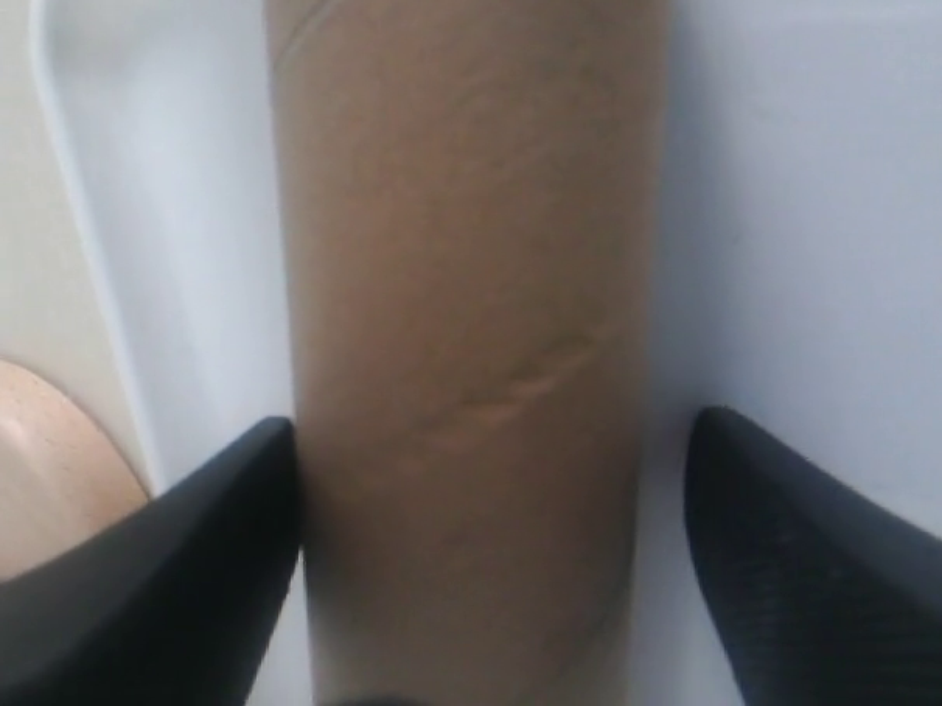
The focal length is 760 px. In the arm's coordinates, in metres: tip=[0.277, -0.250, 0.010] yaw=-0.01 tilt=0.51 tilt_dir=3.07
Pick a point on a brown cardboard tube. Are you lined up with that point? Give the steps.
Brown cardboard tube: pixel (467, 333)
Where the gripper would land: (505, 502)
Error right in the image ≈ 0.006 m (measured in the arm's xy plane; from this camera angle, the point appears left of the landing spot)
Error up in the image ≈ 0.036 m
Image right, in the arm's axes = (cos(yaw), sin(yaw)) = (cos(-0.01), sin(-0.01)) = (1.000, -0.010)
Image up, in the arm's axes = (-sin(yaw), cos(yaw)) = (0.010, 1.000)
Move = error right · image right + error up · image up = 0.006 · (1.000, -0.010) + 0.036 · (0.010, 1.000) = (0.006, 0.036) m
Goal = tip + move = (0.277, -0.250) + (0.006, 0.036) = (0.283, -0.214) m
Distance to move = √(0.006² + 0.036²) = 0.036 m
Lined up (within 0.02 m)? 0.036 ≥ 0.02, so no
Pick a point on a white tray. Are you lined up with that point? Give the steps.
White tray: pixel (824, 193)
Where the gripper would land: (505, 502)
Error right in the image ≈ 0.037 m
Error up in the image ≈ 0.046 m
Image right, in the arm's axes = (cos(yaw), sin(yaw)) = (cos(-0.01), sin(-0.01)) = (1.000, -0.010)
Image up, in the arm's axes = (-sin(yaw), cos(yaw)) = (0.010, 1.000)
Move = error right · image right + error up · image up = 0.037 · (1.000, -0.010) + 0.046 · (0.010, 1.000) = (0.037, 0.046) m
Goal = tip + move = (0.277, -0.250) + (0.037, 0.046) = (0.314, -0.204) m
Distance to move = √(0.037² + 0.046²) = 0.059 m
Lined up (within 0.02 m)? 0.059 ≥ 0.02, so no
